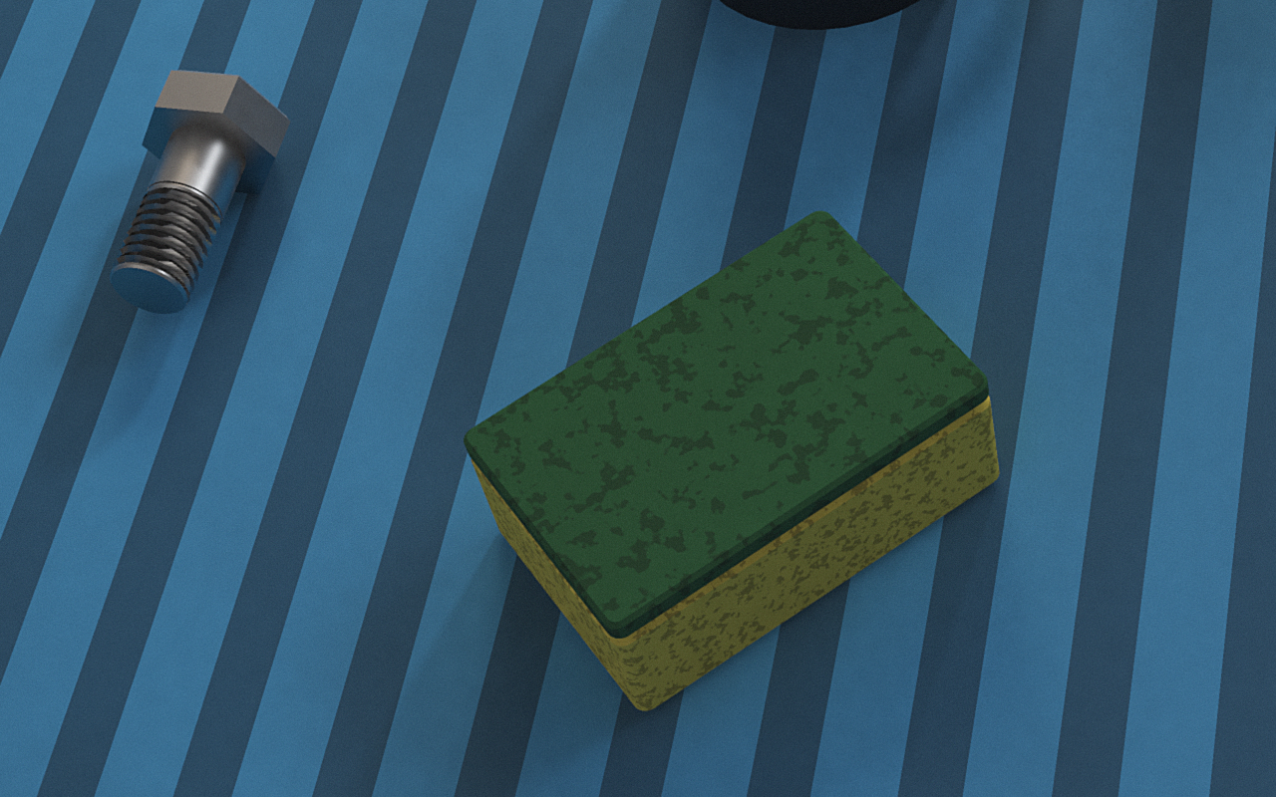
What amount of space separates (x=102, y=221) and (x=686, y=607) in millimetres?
211

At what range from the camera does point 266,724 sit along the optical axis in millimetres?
604

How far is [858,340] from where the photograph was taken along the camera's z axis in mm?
588

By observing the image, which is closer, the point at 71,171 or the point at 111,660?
the point at 111,660

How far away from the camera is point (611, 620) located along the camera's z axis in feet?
1.836

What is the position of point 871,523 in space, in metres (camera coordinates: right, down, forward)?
(0.049, 0.026, 0.587)

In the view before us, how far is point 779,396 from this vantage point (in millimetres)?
584

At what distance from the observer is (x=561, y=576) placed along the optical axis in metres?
0.577

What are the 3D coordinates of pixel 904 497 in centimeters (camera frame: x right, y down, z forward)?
(5.6, 2.1, 58.7)

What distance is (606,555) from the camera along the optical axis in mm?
568

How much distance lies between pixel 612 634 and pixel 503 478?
0.044m

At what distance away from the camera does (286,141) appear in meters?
0.701

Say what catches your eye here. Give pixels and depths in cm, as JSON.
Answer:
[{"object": "sponge", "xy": [736, 456], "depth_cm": 57.7}]

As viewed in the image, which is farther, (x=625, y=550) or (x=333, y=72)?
(x=333, y=72)

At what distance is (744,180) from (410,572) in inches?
5.01

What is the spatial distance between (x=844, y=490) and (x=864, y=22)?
6.38 inches

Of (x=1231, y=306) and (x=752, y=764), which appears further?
(x=1231, y=306)

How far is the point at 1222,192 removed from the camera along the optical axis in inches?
25.21
